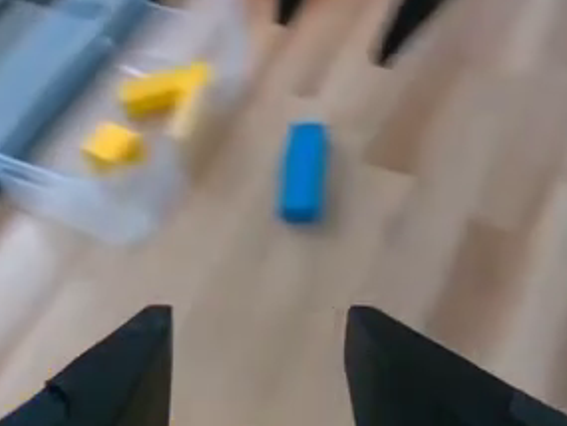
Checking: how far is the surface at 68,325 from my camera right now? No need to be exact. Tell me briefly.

It's 400 mm away.

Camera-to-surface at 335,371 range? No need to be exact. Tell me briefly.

The depth is 372 mm.

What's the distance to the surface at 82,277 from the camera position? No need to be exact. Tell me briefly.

Somewhere near 421 mm.

